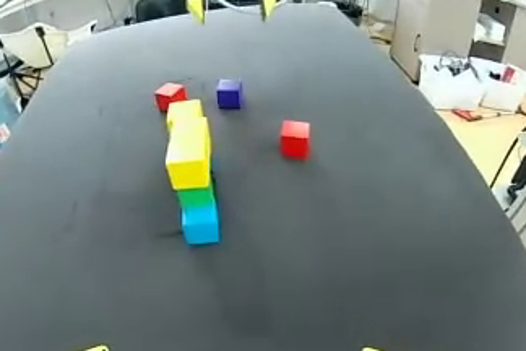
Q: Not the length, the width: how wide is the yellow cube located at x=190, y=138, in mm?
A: A gripper closing on the yellow cube located at x=190, y=138 needs an opening of about 34 millimetres.
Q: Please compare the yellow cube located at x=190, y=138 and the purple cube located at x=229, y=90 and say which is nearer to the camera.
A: The nearer to the camera, of the yellow cube located at x=190, y=138 and the purple cube located at x=229, y=90, is the yellow cube.
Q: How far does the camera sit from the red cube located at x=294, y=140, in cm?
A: Along the camera's viewing axis, the red cube located at x=294, y=140 is 36.5 centimetres out.
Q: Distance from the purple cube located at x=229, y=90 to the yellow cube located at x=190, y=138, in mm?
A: The straight-line distance between the yellow cube located at x=190, y=138 and the purple cube located at x=229, y=90 is 186 millimetres.
